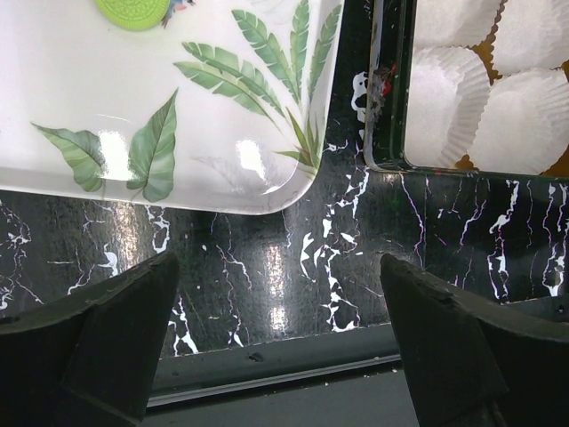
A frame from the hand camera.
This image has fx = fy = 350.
1. I'm wondering how far pixel x=142, y=165 is from pixel x=409, y=297. Answer in centimetres. Roughly is fine.
Looks like 19 centimeters.
2. Checking: how far is pixel x=168, y=72 from my camera right now? Answer in centimetres. Roughly is fine.
Its depth is about 22 centimeters.
3. Relative to pixel x=91, y=363, how far back does pixel x=142, y=165 sit? Answer in centimetres. Roughly is fine.
15 centimeters behind.
